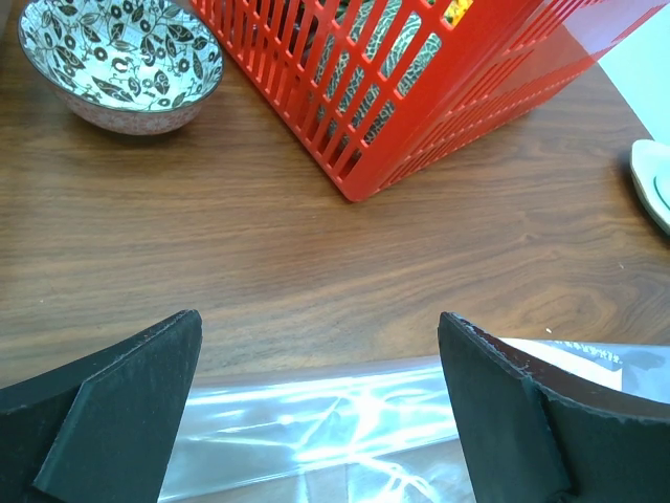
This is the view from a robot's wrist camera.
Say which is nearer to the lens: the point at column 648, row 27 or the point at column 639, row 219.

The point at column 639, row 219.

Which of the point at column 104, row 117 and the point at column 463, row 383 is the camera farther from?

The point at column 104, row 117.

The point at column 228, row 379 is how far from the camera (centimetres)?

24.4 cm.

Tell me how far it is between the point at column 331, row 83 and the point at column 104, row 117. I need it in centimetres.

14.9 cm.

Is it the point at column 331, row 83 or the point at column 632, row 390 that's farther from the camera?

The point at column 632, row 390.

